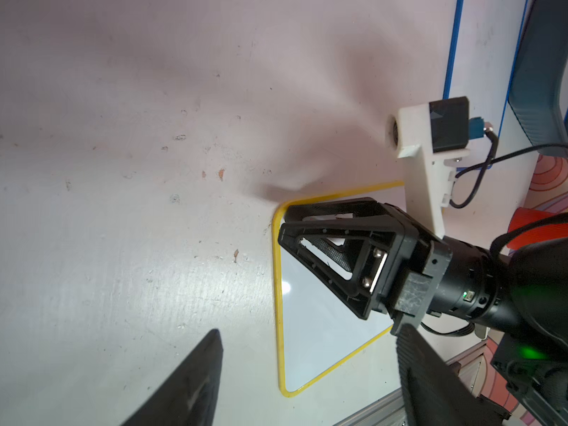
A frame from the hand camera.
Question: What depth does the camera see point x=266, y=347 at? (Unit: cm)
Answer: 24.1 cm.

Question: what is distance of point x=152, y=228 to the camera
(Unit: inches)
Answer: 6.6 in.

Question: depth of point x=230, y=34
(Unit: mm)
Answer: Roughly 163 mm.

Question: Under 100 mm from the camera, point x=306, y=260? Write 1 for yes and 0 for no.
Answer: 0

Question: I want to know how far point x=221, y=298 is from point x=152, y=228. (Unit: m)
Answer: I get 0.077 m.

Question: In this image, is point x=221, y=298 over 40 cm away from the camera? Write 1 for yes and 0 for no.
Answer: 0

